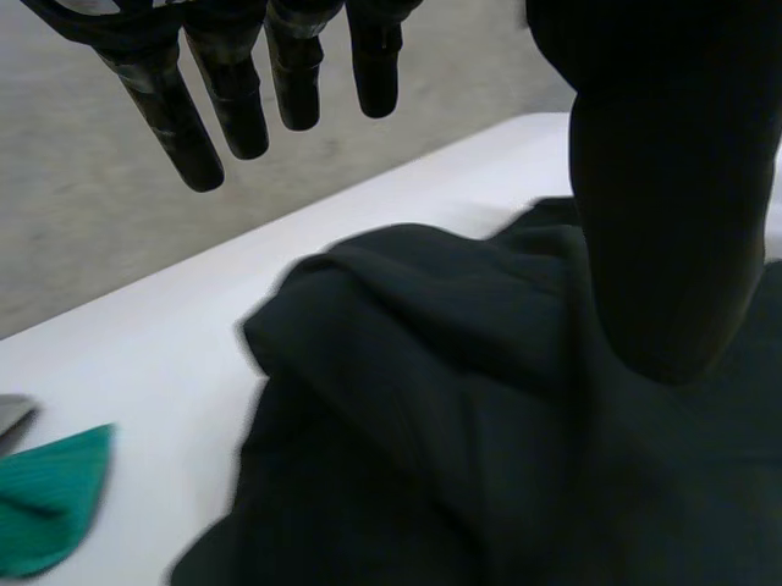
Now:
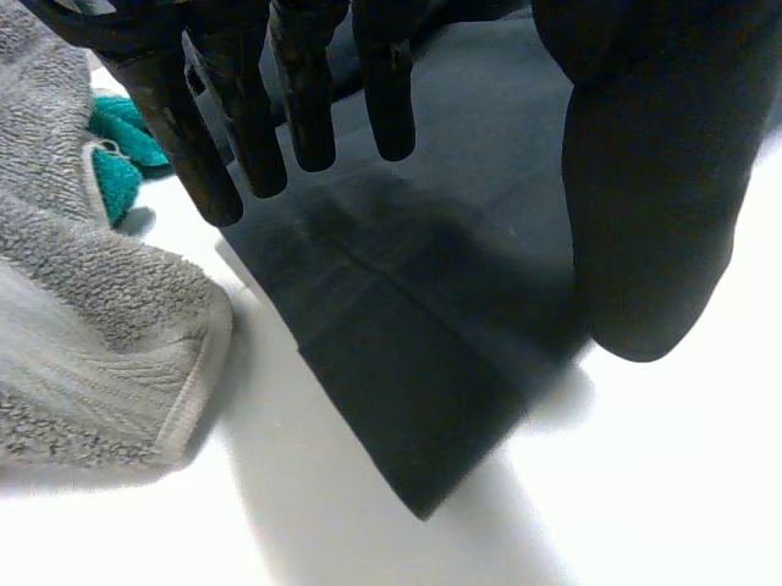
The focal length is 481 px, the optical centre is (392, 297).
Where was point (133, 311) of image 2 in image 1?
out of view
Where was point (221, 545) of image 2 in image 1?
out of view
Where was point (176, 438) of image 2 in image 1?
out of view
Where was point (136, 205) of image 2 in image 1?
out of view
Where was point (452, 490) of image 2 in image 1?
out of view
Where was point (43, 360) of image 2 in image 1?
out of view
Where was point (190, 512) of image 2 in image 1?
out of view
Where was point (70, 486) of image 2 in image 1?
out of view
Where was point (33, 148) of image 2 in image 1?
out of view
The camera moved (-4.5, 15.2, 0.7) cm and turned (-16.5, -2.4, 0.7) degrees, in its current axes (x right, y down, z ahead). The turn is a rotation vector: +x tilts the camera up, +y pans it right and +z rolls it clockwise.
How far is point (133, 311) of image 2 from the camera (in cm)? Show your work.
Same point in image 1: out of view, so can't triangulate
Depth by eye: about 17.8 cm
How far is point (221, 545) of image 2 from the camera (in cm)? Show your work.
Same point in image 1: out of view, so can't triangulate
Depth by eye: about 12.9 cm
